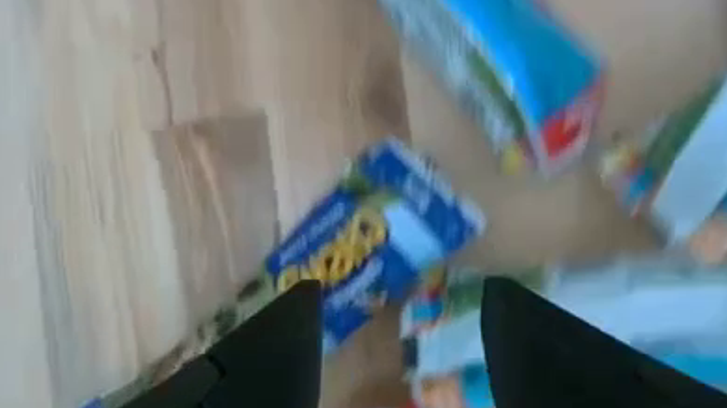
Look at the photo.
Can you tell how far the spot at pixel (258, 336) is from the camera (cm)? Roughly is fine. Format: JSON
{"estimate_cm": 8}
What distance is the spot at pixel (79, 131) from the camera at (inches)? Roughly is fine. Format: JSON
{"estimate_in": 8}
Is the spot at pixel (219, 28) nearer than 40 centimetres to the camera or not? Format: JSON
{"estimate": true}
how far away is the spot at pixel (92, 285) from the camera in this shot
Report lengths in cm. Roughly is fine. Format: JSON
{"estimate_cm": 20}
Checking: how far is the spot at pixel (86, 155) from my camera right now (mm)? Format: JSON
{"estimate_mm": 199}
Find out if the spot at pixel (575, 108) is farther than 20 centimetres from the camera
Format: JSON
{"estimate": false}
